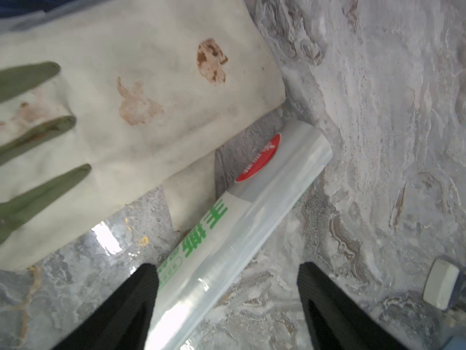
Input: The gripper tips — how far from the off-white glove near (134, 90) (centimeters)? Number only.
Output: 14.5
